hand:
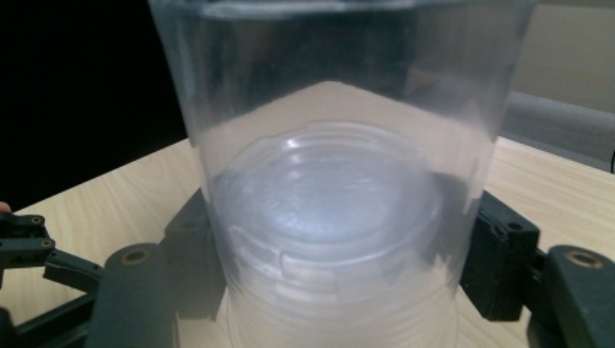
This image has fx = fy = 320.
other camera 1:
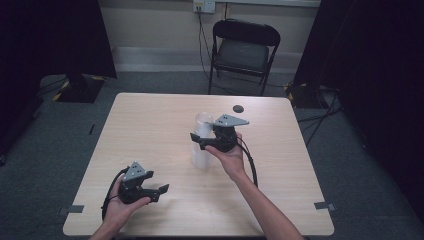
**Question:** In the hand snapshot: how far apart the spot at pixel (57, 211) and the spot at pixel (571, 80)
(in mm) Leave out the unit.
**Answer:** 1716

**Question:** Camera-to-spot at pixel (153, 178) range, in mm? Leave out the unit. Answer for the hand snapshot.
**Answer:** 399

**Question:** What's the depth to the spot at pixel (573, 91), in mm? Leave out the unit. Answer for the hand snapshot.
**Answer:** 1305

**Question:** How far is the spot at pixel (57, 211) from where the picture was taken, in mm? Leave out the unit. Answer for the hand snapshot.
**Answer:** 365

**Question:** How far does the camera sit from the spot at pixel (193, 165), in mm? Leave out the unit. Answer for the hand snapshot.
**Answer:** 411

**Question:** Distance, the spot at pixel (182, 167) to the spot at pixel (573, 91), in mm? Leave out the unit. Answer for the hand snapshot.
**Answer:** 1592

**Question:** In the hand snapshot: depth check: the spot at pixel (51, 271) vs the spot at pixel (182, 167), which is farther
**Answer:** spot at pixel (182, 167)

